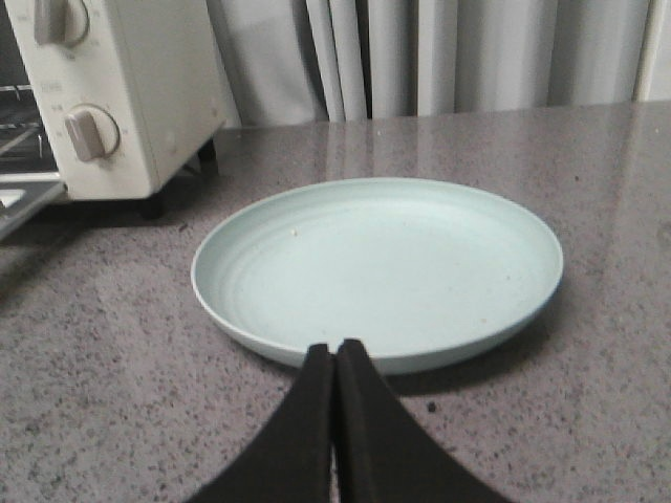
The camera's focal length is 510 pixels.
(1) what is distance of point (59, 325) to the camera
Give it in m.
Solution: about 0.287 metres
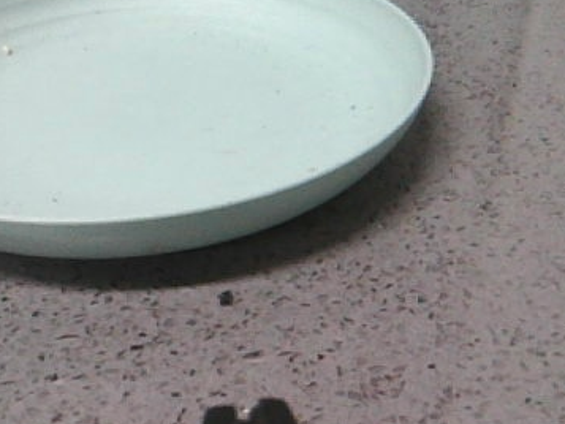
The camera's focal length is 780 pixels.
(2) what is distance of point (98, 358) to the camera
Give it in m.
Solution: about 0.185 metres
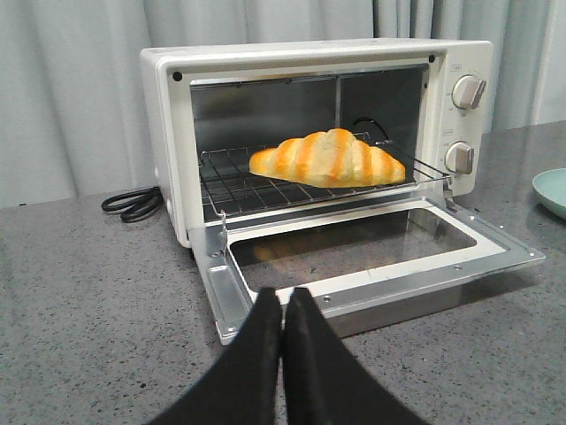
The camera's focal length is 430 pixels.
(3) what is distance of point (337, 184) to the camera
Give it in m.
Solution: about 0.413 metres
